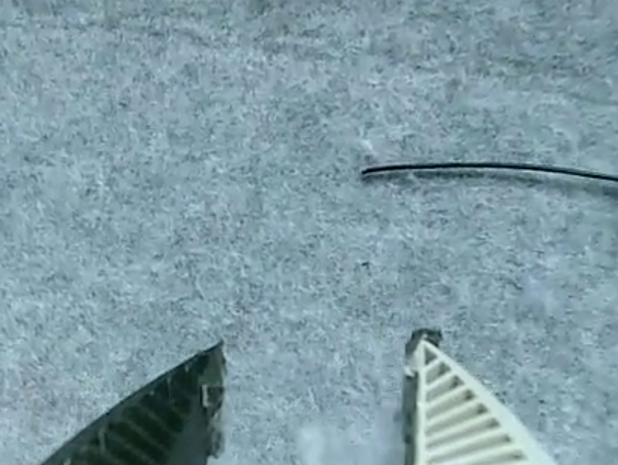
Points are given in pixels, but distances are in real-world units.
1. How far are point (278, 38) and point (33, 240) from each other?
Around 10.9 cm
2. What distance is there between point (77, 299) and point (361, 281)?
Around 9.8 cm
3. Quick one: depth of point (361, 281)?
Around 20.9 cm
